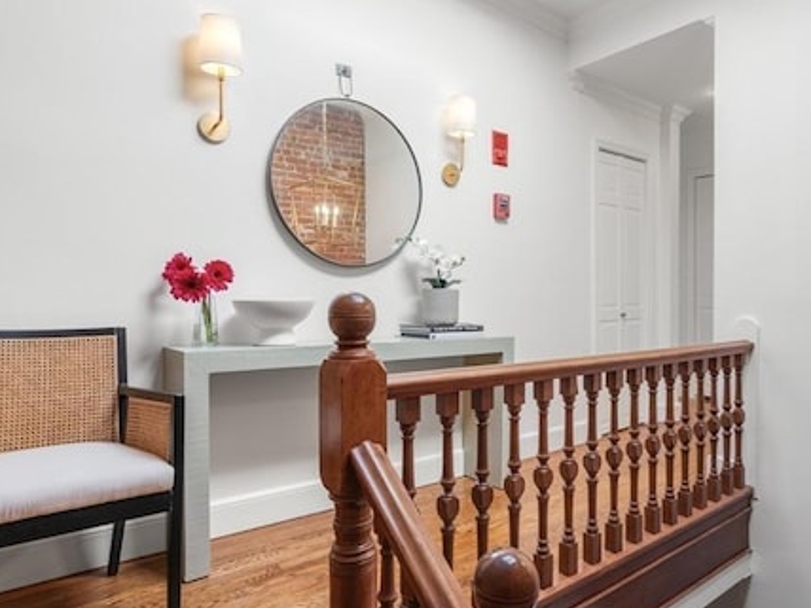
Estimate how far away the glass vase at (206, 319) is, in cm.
219.3
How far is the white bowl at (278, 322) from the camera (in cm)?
220.9
